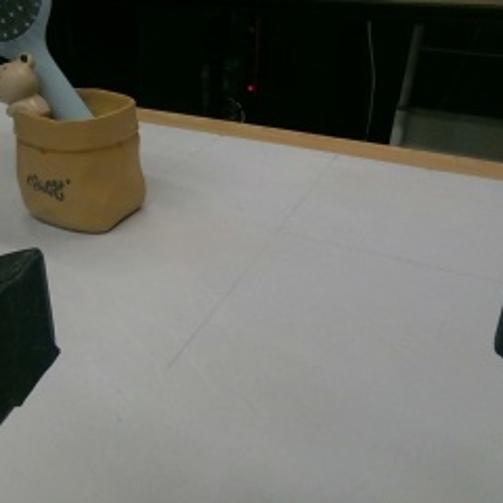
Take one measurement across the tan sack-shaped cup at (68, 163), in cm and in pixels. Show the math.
Actual span ~ 7.8 cm
Opposite edges: (16, 170), (137, 155)
Span in the image = sqrt((137 - 16)**2 + (170 - 155)**2) = 122 px
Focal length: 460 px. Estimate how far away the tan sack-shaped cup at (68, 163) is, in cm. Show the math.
Distance = focal length * actual span / span in the image = 460 * 7.8 / 122 = 29.4 cm
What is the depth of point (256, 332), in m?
0.223
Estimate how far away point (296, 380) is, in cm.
19.7
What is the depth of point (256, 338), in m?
0.219
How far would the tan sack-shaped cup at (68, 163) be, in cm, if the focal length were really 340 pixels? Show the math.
Distance = focal length * actual span / span in the image = 340 * 7.8 / 122 = 21.7 cm
